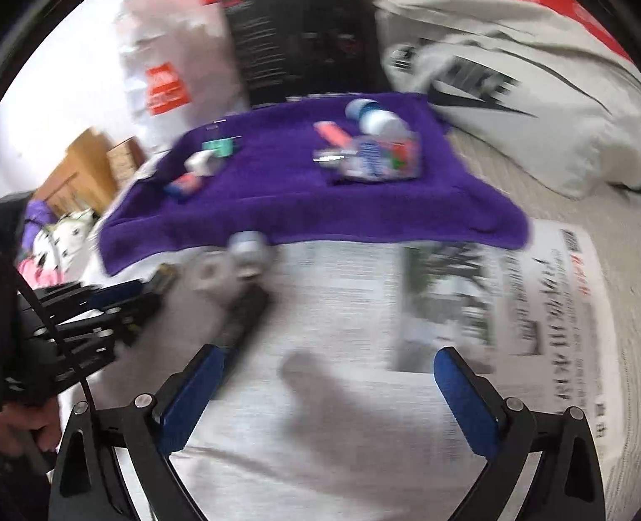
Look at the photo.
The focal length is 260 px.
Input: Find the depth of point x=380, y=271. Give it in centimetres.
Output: That's 15.8 cm.
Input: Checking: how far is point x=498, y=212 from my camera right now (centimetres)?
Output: I'd say 13.5 cm.
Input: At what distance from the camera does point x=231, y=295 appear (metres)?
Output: I'd say 0.153 m.
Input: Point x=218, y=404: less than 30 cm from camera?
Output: Yes
